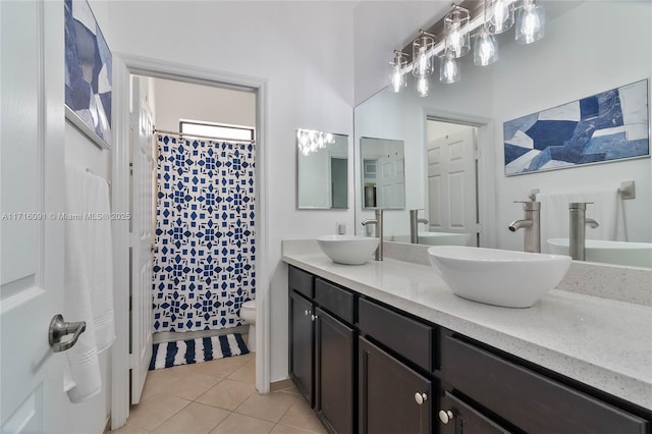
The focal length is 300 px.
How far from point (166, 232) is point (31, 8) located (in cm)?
246

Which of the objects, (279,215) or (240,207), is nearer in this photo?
(279,215)

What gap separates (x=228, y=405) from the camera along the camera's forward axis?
6.10ft

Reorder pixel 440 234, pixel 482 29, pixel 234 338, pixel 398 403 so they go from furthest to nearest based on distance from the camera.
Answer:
pixel 234 338
pixel 440 234
pixel 482 29
pixel 398 403

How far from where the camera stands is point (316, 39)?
2.24 meters

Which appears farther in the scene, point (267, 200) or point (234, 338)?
point (234, 338)

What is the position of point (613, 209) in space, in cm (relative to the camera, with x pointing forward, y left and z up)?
(99, -95, 3)

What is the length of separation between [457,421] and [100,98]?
190cm

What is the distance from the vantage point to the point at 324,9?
7.45 feet

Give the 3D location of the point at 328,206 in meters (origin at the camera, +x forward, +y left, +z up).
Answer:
(2.24, -0.02, 0.08)

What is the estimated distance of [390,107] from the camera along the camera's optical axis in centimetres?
204

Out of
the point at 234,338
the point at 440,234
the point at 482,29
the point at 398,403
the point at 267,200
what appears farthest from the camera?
the point at 234,338

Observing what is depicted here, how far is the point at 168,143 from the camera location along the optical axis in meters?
2.80

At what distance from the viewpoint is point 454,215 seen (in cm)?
158

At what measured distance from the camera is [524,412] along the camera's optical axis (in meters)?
0.62

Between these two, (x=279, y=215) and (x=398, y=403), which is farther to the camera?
(x=279, y=215)

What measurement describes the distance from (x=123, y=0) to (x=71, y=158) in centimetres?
113

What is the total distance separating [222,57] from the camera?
195 cm

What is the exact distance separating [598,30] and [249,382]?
257 cm

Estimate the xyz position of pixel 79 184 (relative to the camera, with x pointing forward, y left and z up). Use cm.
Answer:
(105, 86, 11)

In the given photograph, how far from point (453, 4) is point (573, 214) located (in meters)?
1.19

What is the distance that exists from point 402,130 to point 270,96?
92cm

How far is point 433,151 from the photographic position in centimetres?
170
